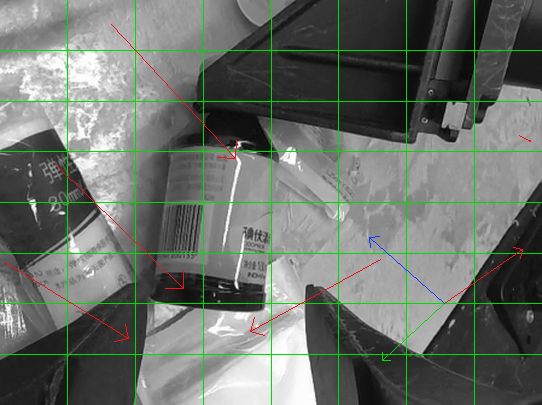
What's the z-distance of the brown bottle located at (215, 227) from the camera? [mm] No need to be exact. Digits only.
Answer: 166
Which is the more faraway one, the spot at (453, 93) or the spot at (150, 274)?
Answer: spot at (150, 274)
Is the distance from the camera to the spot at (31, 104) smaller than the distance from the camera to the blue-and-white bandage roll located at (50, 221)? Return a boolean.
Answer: False
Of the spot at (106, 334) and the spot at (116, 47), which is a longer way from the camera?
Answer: spot at (116, 47)
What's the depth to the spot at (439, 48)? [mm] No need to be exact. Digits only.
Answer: 159
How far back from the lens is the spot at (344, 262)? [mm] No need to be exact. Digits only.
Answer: 263
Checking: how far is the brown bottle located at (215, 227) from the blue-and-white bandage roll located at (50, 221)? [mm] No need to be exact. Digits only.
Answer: 54
